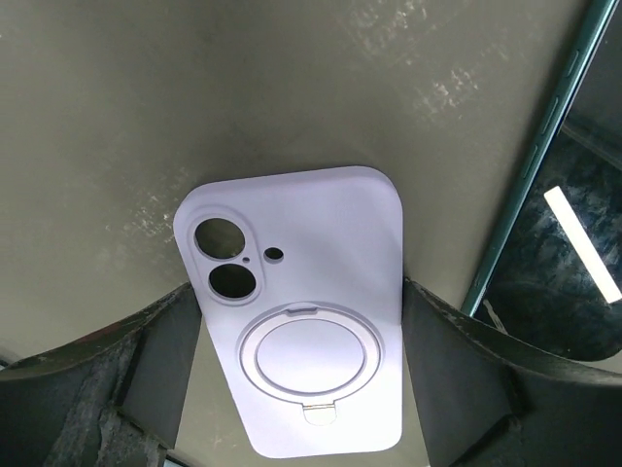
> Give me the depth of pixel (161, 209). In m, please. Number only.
0.13
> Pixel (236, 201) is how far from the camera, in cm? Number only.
12
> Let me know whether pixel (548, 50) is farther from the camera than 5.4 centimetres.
Yes.
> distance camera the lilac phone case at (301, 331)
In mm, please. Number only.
145
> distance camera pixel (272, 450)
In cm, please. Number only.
19
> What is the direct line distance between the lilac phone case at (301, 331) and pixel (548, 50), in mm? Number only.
120
